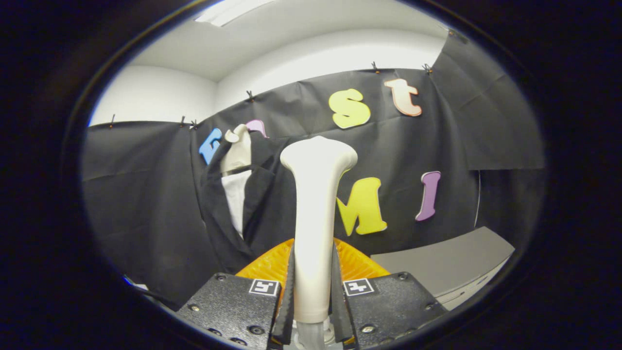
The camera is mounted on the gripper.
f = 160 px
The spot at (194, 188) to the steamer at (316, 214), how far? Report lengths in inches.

46.3 inches

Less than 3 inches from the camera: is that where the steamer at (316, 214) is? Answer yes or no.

No

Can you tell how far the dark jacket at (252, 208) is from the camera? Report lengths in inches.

12.6 inches

